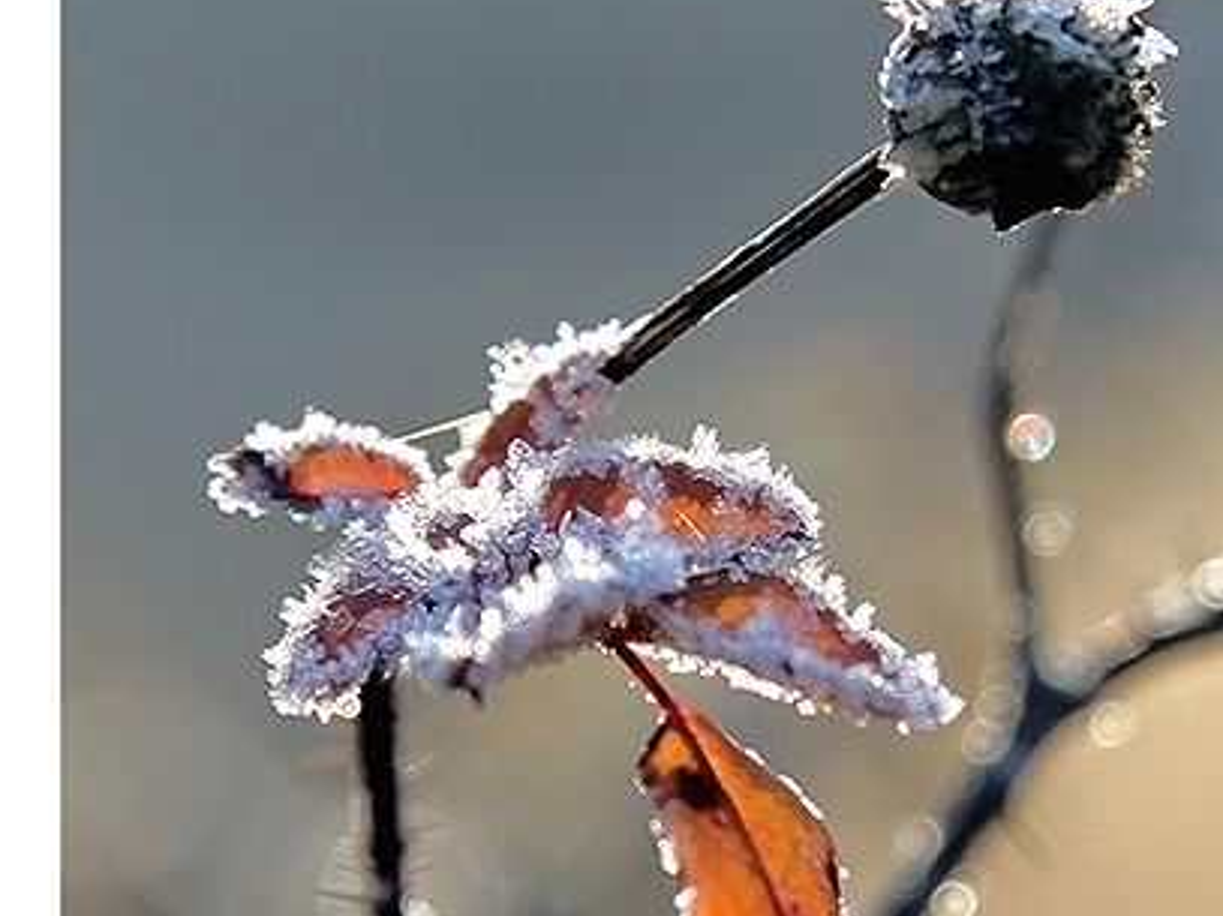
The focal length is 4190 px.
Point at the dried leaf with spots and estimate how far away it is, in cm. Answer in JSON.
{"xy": [752, 890], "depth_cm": 24.2}
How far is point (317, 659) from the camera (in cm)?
22.2
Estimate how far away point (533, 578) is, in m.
0.22
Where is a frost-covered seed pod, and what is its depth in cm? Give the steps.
Pixel: (1020, 82)
Edges: (884, 64), (1161, 103)
Span in pixels = √((1161 − 884)² + (103 − 64)²) = 280 px
Physical span ≈ 1.4 cm
Depth = focal length × physical span / span in pixels = 4190 × 1.4 / 280 = 20.9 cm
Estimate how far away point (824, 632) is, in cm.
22.6
